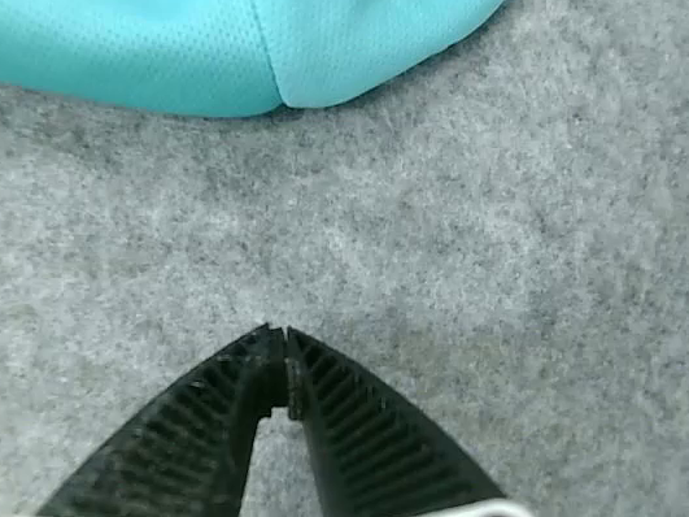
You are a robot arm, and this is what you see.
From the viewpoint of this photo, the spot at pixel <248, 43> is 4 in away.
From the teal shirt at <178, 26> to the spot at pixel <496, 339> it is 4 in.
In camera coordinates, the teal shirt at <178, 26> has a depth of 4 in.
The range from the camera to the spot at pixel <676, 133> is 6 in.
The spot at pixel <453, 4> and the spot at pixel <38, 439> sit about 5 in from each other.
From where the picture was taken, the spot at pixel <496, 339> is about 6 in away.
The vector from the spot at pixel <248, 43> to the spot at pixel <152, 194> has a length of 2 in.
